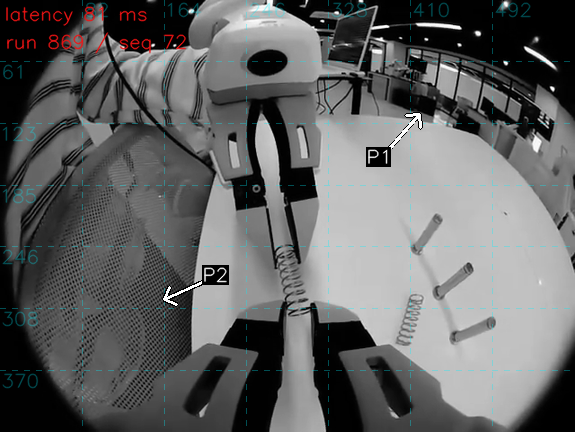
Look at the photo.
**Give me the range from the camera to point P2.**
17.0 centimeters

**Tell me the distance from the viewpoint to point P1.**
324.4 centimeters

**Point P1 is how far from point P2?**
504.6 centimeters

